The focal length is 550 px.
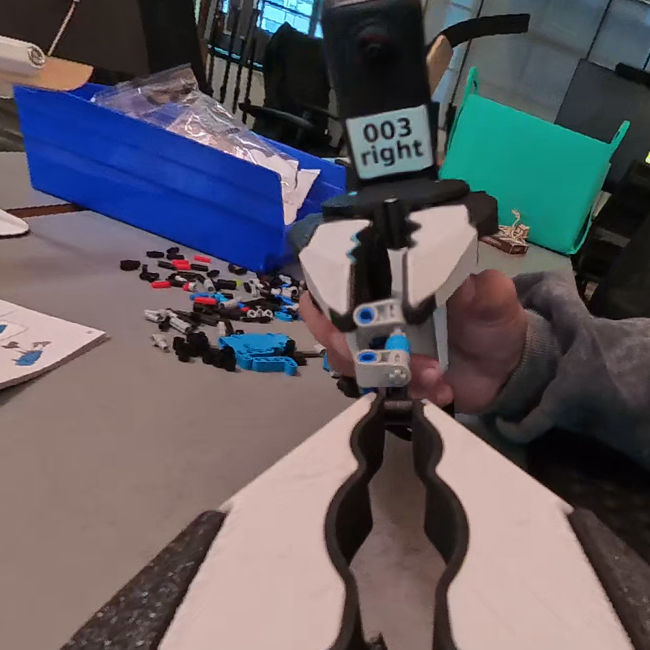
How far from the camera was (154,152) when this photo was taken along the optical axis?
2.003ft

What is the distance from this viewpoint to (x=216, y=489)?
0.923 feet

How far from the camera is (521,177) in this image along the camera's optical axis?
1415 mm

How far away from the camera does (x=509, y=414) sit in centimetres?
34.2

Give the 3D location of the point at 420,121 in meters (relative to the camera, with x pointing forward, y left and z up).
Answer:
(0.295, -0.050, 0.094)

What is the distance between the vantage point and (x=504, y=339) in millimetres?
306

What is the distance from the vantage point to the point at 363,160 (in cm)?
31.1

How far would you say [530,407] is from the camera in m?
0.340

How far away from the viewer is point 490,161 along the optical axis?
4.717 ft

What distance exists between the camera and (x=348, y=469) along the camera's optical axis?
0.333ft
